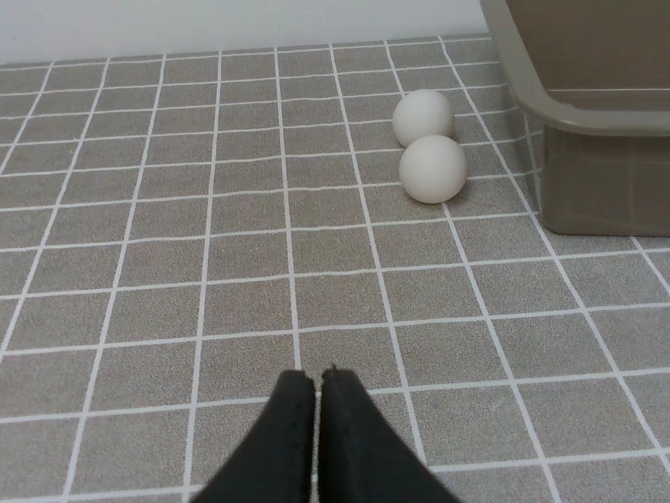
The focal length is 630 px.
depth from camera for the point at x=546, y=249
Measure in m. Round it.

roughly 0.36 m

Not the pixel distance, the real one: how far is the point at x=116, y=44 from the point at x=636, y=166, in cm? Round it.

roughly 42 cm

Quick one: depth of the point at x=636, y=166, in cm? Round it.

roughly 31 cm

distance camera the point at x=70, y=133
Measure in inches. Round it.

roughly 17 in

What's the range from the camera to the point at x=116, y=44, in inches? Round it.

roughly 21 in

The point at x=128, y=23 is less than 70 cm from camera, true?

yes

